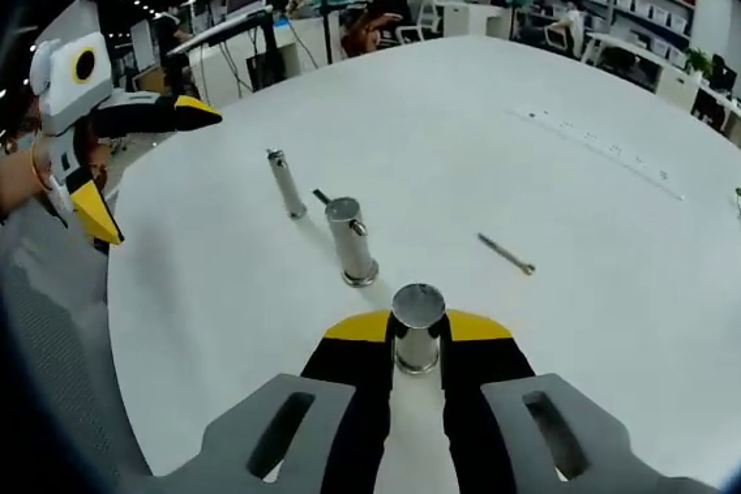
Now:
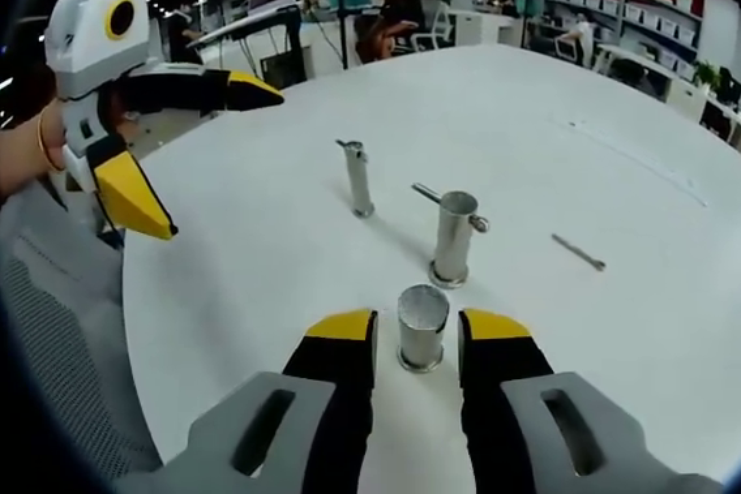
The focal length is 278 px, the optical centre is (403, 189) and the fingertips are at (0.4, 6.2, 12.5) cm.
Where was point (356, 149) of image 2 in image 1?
[278, 158]
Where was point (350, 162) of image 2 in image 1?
[275, 169]
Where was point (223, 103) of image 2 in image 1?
[174, 126]
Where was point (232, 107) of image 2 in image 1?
[181, 128]
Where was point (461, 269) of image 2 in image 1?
[368, 266]
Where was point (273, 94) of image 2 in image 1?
[213, 114]
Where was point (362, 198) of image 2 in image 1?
[291, 201]
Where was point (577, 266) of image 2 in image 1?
[504, 268]
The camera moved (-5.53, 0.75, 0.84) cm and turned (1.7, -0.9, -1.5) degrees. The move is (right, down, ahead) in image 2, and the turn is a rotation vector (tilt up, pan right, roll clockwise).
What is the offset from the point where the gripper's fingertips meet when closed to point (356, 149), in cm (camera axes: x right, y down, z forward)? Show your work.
Match in image 1: (278, 158)
Lens distortion: too large to triangulate
Depth ≈ 18.3 cm
Right of the camera = (x - centre x) × depth / focal length = (356 - 403) × 18.3 / 278 = -3.1 cm
Down from the camera = (y - centre y) × depth / focal length = (149 - 189) × 18.3 / 278 = -2.6 cm
From the fingertips = (right, down, depth) - fingertips = (-3.1, -2.6, 18.3) - (0.4, 6.2, 12.5) = (-3.5, -8.8, 5.8) cm
Is that point where the fingertips would close? no
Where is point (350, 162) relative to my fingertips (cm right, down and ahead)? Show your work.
Match in image 1: (275, 169)
Lens distortion: too large to triangulate
Depth ≈ 18.9 cm
Right of the camera = (x - centre x) × depth / focal length = (350 - 403) × 18.9 / 278 = -3.6 cm
Down from the camera = (y - centre y) × depth / focal length = (162 - 189) × 18.9 / 278 = -1.8 cm
From the fingertips = (right, down, depth) - fingertips = (-3.6, -1.8, 18.9) - (0.4, 6.2, 12.5) = (-4.0, -8.0, 6.4) cm
Is that point where the fingertips would close? no
